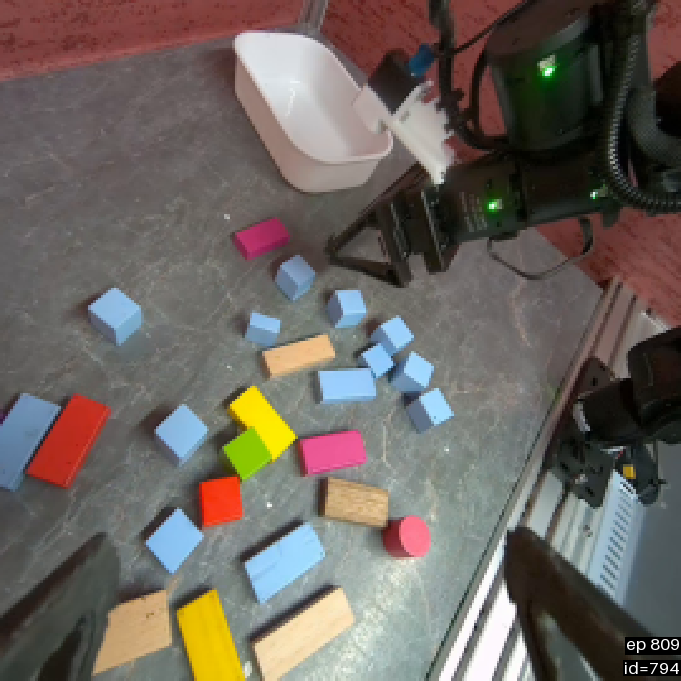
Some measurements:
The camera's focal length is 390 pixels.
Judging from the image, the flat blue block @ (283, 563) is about 0.060 m long.
